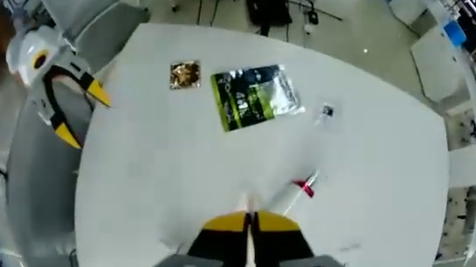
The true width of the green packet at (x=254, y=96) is 15.3 centimetres.
